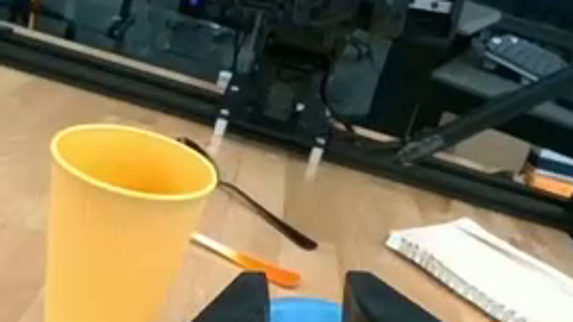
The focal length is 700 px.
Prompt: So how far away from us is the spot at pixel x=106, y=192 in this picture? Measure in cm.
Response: Approximately 31.3 centimetres.

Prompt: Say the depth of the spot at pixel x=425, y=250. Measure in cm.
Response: Somewhere near 65.6 centimetres.

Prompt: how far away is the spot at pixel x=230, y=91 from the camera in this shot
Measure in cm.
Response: Somewhere near 80.0 centimetres.

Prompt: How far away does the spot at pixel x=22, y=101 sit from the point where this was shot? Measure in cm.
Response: That's 70.8 centimetres.

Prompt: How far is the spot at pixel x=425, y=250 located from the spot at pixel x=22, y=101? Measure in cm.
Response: That's roughly 43.3 centimetres.

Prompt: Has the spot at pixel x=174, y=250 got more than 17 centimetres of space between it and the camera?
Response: Yes

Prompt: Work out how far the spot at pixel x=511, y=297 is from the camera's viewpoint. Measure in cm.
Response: 61.0 centimetres or so.

